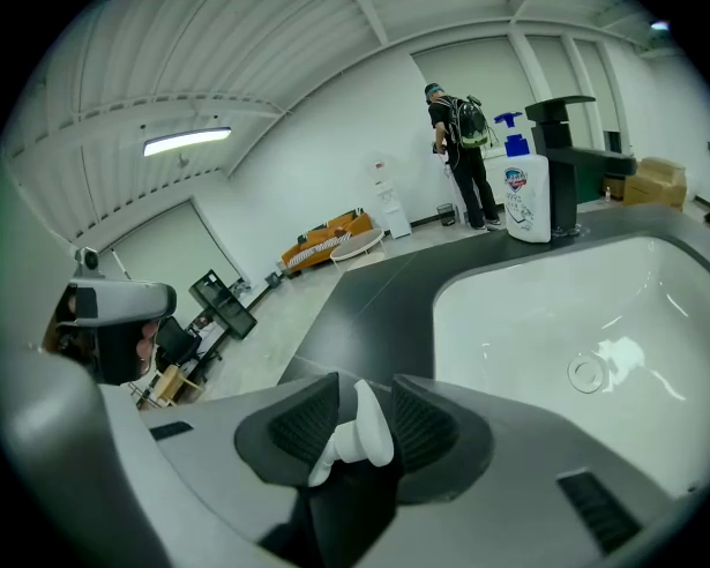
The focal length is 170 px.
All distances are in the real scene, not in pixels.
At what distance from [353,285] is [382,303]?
0.094m

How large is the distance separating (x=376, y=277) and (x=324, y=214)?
3.293 metres

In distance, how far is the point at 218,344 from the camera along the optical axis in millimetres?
2720

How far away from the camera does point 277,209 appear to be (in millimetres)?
3432

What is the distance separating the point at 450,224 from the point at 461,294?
2.659 meters

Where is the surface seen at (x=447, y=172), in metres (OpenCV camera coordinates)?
(1.257, -1.558, 2.014)

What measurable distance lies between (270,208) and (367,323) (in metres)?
4.100

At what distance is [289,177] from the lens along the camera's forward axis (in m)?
2.966

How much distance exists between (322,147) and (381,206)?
1.452 meters

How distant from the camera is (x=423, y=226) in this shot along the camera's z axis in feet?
8.903

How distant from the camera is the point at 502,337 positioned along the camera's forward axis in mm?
121

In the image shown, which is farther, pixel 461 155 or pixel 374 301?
pixel 461 155

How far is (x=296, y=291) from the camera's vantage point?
296.2 cm

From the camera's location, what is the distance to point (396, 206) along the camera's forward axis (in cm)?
251.4

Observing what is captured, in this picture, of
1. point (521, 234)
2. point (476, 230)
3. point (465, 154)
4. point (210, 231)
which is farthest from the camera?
point (210, 231)

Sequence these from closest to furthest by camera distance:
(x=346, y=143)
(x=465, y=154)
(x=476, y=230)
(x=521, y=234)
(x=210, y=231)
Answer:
(x=521, y=234) < (x=465, y=154) < (x=476, y=230) < (x=346, y=143) < (x=210, y=231)

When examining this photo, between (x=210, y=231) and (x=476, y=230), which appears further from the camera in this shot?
(x=210, y=231)

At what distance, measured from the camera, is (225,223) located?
315.1 cm

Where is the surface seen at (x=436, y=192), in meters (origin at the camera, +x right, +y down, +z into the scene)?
(1.272, -1.457, 2.416)

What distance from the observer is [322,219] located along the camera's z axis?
3.325 m

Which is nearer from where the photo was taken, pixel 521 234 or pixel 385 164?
pixel 521 234

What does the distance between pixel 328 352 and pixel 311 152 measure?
345.0 cm

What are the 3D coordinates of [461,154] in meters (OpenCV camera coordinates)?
(1.091, -1.377, 1.414)
